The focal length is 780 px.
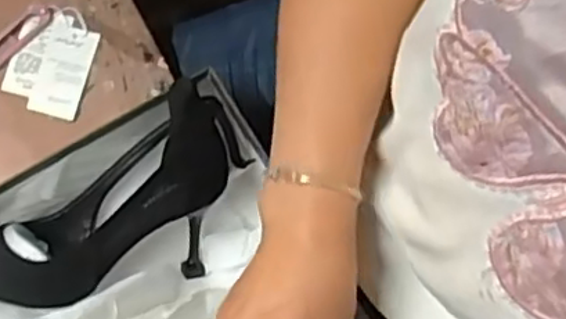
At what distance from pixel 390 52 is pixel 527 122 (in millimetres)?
133

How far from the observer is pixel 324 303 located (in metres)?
0.424

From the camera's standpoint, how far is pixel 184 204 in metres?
0.573

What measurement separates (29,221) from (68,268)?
0.215 ft

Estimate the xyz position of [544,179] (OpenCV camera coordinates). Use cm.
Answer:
(9.7, 0.8, 31.7)

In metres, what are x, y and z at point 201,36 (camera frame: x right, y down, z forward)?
(-0.074, -0.109, 0.707)

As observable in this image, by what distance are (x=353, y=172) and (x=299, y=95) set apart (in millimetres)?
51

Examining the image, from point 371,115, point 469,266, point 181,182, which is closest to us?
point 469,266

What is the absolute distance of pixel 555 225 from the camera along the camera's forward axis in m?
0.320

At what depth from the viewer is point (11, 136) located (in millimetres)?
635

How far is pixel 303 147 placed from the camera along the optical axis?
43.0cm

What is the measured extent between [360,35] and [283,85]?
1.94 inches

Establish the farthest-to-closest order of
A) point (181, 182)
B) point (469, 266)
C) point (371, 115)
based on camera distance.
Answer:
point (181, 182) → point (371, 115) → point (469, 266)

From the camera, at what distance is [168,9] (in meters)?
1.227

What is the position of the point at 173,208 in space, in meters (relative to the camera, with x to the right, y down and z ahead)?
(-0.080, 0.036, 0.572)

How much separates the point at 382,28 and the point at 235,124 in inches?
7.03

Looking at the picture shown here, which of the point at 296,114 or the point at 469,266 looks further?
the point at 296,114

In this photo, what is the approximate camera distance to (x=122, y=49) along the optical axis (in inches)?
26.26

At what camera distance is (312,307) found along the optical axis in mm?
419

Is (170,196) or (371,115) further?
(170,196)

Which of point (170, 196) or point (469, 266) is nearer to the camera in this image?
point (469, 266)

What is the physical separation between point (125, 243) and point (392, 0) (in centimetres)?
26.5

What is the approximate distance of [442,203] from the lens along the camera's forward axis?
0.400m
